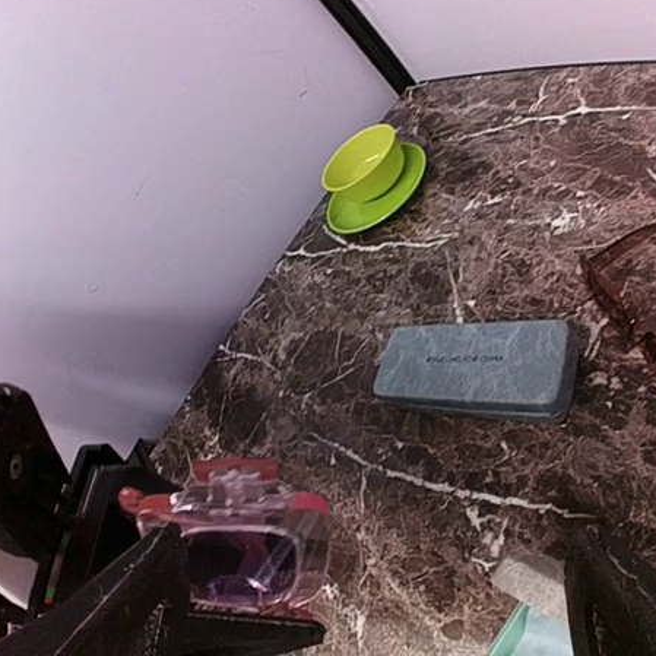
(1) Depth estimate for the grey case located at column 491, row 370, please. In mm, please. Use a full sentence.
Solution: Seen from the camera, the grey case lies at a depth of 348 mm.
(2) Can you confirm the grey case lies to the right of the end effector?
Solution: Yes.
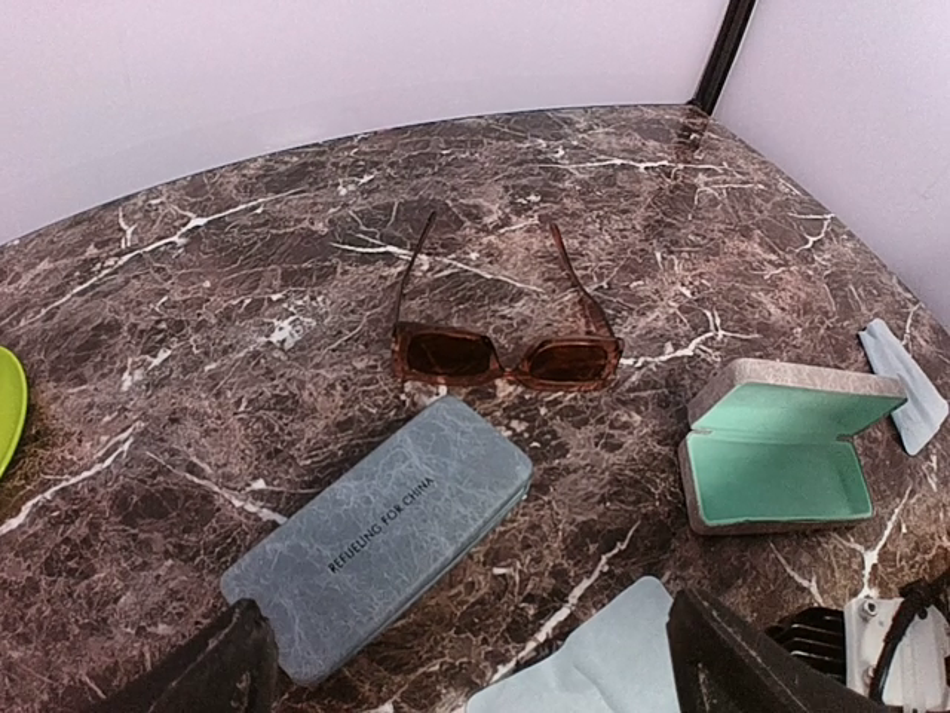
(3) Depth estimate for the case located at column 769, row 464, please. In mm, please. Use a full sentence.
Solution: Seen from the camera, the case located at column 769, row 464 lies at a depth of 305 mm.
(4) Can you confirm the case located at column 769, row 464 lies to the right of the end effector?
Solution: Yes.
